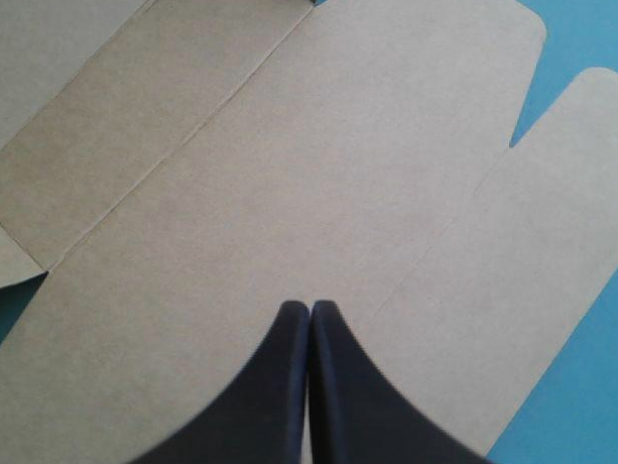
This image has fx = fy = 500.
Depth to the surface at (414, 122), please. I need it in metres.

Looks like 0.430 m.

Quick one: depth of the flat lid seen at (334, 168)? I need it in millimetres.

It's roughly 401 mm from the lens.

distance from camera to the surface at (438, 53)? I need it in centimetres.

I'd say 46.8 cm.

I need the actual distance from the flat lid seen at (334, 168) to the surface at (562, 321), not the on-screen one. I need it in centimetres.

Somewhere around 20.0 cm.

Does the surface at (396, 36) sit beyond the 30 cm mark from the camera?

yes

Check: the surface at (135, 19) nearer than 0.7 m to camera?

yes

